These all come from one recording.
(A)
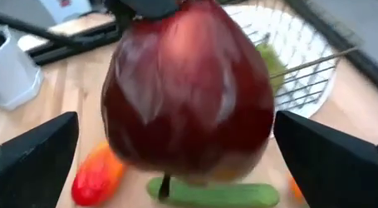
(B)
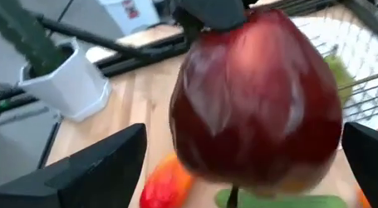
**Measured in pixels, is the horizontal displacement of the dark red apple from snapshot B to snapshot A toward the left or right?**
left

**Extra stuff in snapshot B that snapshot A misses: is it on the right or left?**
left

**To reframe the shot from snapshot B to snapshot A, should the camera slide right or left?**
right

